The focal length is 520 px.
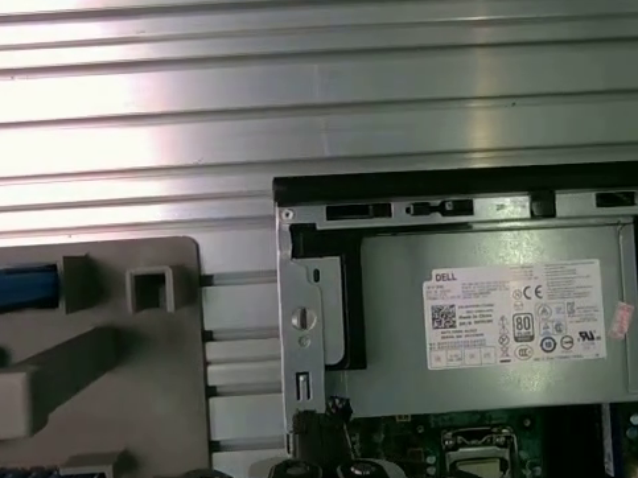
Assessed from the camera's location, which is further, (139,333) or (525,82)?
(525,82)

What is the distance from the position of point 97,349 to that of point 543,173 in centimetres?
28.1

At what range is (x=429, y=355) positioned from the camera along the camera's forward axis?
22.4cm

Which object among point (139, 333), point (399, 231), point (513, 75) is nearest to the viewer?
point (399, 231)

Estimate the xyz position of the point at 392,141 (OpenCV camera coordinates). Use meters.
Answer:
(0.053, -0.071, 0.383)

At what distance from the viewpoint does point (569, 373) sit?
0.229 metres

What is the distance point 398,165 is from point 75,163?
23.4cm

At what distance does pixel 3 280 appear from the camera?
0.262 metres

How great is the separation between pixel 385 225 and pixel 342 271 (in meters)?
0.025

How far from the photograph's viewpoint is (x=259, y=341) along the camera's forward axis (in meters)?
0.374

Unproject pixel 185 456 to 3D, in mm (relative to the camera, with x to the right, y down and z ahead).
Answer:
(-94, 153, 364)

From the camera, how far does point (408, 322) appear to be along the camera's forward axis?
0.733ft

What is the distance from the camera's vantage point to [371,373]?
22.2cm

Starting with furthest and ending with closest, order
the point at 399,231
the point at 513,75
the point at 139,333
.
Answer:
the point at 513,75 → the point at 139,333 → the point at 399,231

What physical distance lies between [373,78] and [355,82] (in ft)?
0.042

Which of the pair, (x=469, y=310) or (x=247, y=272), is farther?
(x=247, y=272)

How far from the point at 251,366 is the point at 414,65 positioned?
9.79 inches

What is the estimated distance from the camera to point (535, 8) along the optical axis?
39.1 centimetres

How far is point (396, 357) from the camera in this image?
223 mm

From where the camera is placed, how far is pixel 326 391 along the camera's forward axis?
0.694ft

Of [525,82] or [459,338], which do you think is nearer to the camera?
[459,338]

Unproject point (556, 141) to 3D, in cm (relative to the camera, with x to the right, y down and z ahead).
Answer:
(17.4, -7.2, 39.2)

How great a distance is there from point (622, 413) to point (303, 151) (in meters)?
0.288
